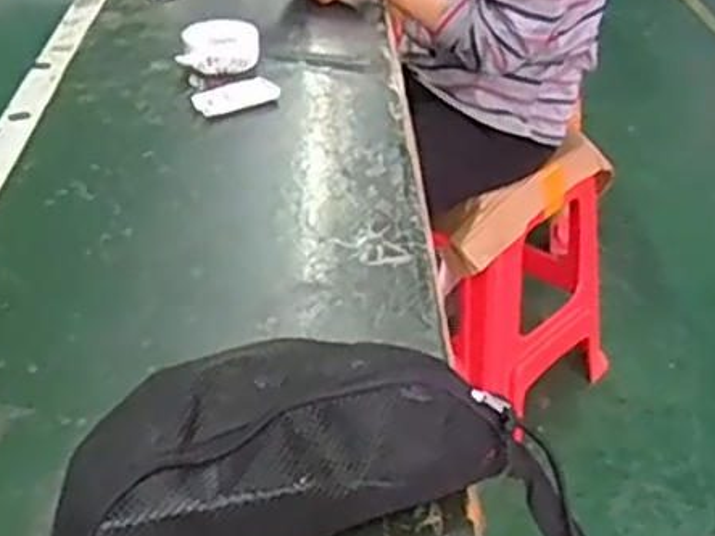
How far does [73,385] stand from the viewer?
73.1 cm

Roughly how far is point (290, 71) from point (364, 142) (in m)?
0.210

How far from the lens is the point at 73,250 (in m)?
0.887

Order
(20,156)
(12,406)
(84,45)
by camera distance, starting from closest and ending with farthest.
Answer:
(12,406), (20,156), (84,45)

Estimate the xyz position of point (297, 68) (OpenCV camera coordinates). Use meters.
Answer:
(-0.072, -0.240, 1.227)

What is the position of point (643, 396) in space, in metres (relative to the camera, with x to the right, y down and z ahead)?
(0.503, 0.227, 1.755)

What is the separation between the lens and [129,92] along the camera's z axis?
1.156 meters

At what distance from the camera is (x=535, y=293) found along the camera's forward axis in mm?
1893

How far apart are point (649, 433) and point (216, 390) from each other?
1185mm

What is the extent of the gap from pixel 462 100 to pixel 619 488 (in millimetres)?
660

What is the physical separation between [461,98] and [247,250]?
638mm

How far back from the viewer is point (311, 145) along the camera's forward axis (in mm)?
1054

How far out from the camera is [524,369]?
159.0 centimetres

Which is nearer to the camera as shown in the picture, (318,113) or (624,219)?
(318,113)

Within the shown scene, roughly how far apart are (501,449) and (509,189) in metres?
0.869

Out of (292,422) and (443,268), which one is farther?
(443,268)

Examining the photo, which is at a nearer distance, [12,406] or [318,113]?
[12,406]

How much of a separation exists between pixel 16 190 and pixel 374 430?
517 mm

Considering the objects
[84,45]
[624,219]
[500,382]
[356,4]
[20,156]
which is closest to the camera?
[20,156]

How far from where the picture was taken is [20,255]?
0.877 metres

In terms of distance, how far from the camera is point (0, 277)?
0.850 m

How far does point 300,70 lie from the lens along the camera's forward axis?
3.995 feet

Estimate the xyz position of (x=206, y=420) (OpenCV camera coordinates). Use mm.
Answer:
(-90, 92, 614)
